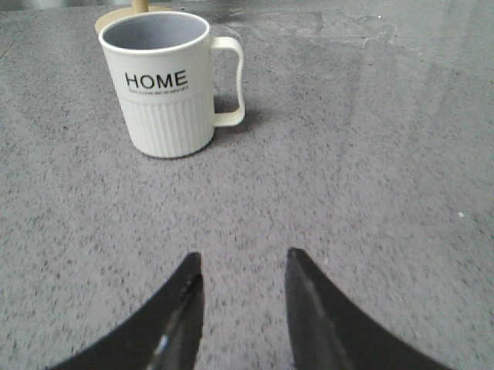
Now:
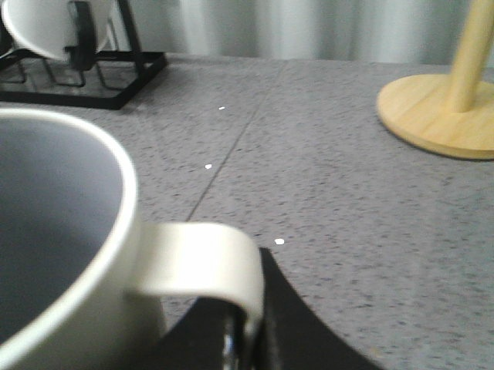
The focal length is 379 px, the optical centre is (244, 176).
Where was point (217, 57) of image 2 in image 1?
out of view
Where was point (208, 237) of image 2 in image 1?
moved
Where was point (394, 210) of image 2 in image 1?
[95, 78]
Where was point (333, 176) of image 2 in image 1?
[62, 68]
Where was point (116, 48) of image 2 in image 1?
out of view
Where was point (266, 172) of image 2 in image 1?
[18, 73]
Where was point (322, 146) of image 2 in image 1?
[59, 56]
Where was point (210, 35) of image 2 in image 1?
out of view
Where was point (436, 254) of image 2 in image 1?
[111, 91]
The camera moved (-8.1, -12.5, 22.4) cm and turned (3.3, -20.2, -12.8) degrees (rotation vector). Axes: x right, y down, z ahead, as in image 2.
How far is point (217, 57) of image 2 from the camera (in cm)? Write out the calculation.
Match in image 1: out of view, so can't triangulate
Estimated depth ≈ 48.7 cm
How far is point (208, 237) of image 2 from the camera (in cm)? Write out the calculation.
Match in image 1: it moved, so can't triangulate
Estimated depth ≈ 8.4 cm
